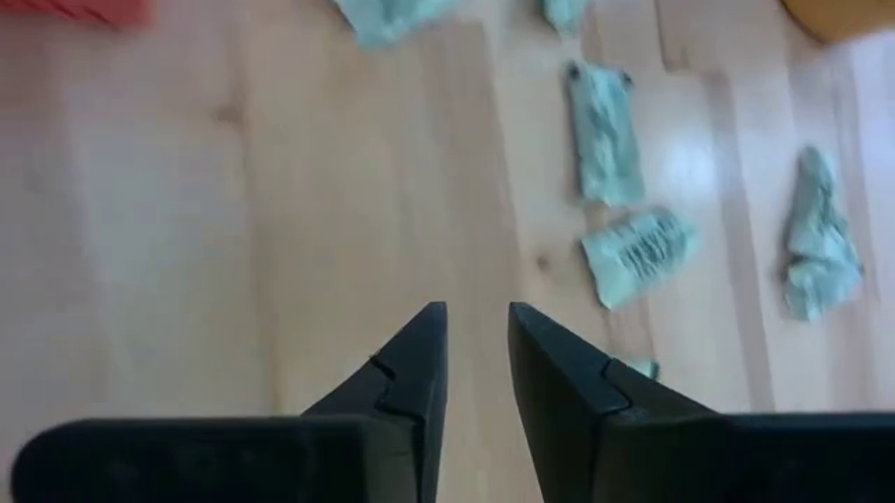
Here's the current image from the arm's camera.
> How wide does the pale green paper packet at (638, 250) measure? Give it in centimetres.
Roughly 2.9cm.
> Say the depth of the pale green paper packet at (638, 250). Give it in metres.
Roughly 0.185m.
